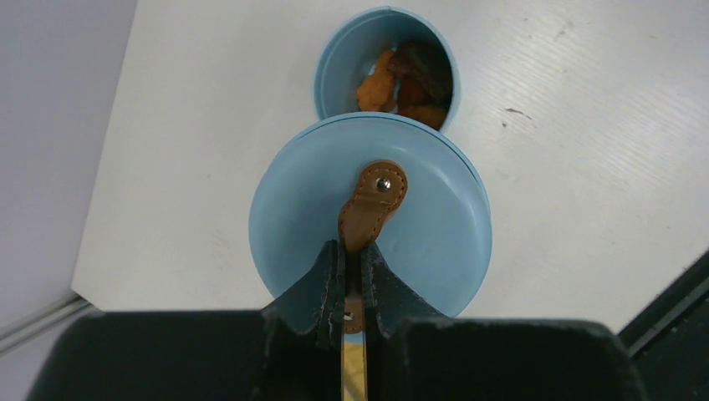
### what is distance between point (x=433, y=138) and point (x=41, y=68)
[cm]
Close to 48.1 cm.

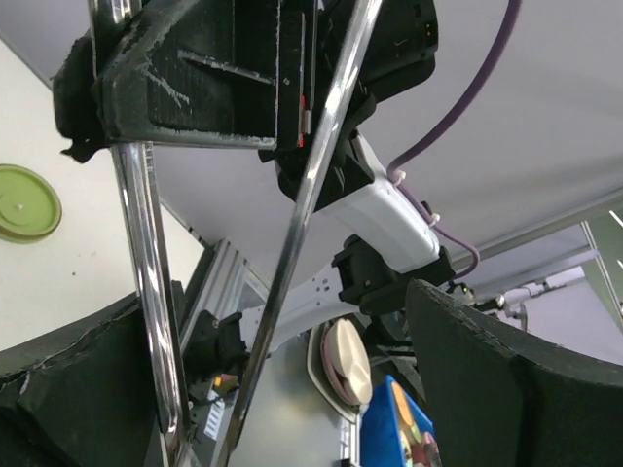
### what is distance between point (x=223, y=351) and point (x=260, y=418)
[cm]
Close to 18.8 cm.

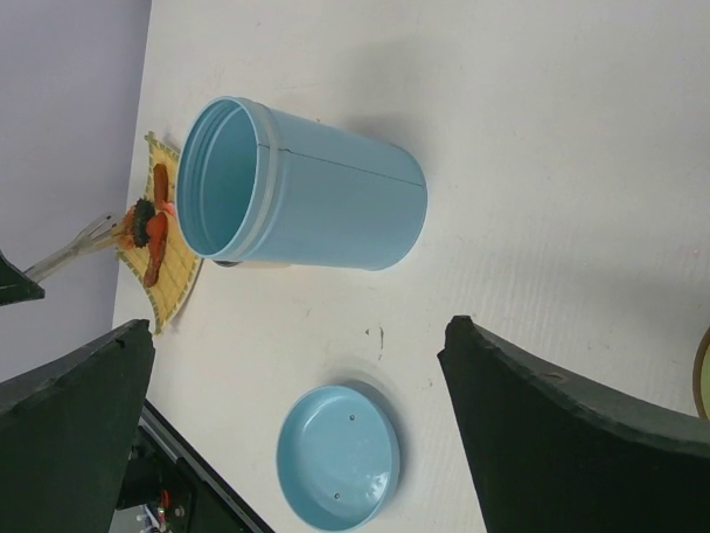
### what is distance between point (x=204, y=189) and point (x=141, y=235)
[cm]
Close to 40.0 cm.

